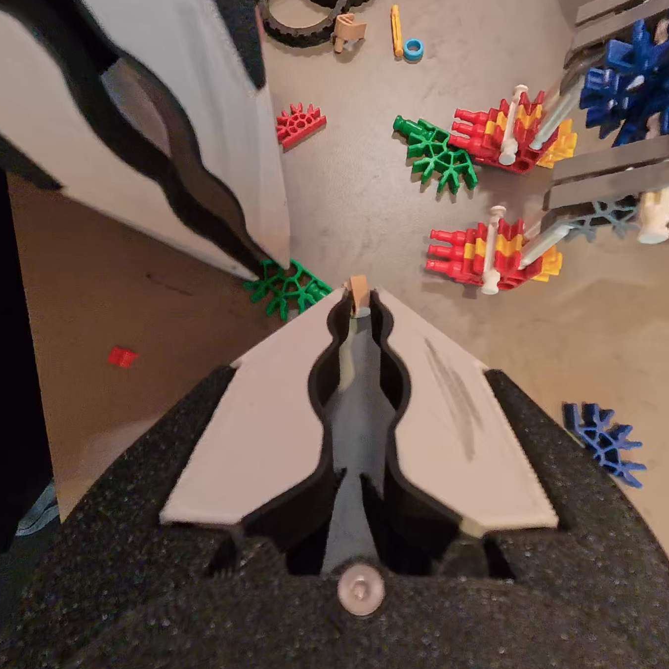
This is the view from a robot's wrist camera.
Input: Which is farther away in this picture, the surface at (355, 554) or the surface at (89, 54)? Use a full sentence.
Output: Of the surface at (355, 554) and the surface at (89, 54), the camera is farther from the surface at (355, 554).
Input: is the camera less than 4 inches away from the surface at (284, 259)
Output: No
Input: Estimate the real-world distance between the surface at (284, 259) and the surface at (178, 44). Use inches. Use a full sentence.
Output: Between the surface at (284, 259) and the surface at (178, 44), the distance is 2.7 inches.
Input: How much is the distance from the surface at (281, 458) to the surface at (318, 294)? Use inches. Use a full sentence.
Output: From the surface at (281, 458) to the surface at (318, 294) it is 3.6 inches.
Input: How far is the surface at (178, 44) from me, looking through this camera? Use inches. Use a full sentence.
Output: Looking through the camera, the surface at (178, 44) is about 3.7 inches away.
Input: Depth of the surface at (281, 458) from the viewer? Use inches. Use a full sentence.
Output: The camera sees the surface at (281, 458) at a depth of 2.9 inches.
Input: Next, the distance between the surface at (355, 554) and the surface at (89, 54). Use inches. Use a full sentence.
Output: The surface at (355, 554) and the surface at (89, 54) sit about 6.8 inches from each other.
Input: How far does the camera sit from the surface at (318, 294)? Use inches. Use a full sentence.
Output: From the lens, the surface at (318, 294) is about 6.2 inches away.
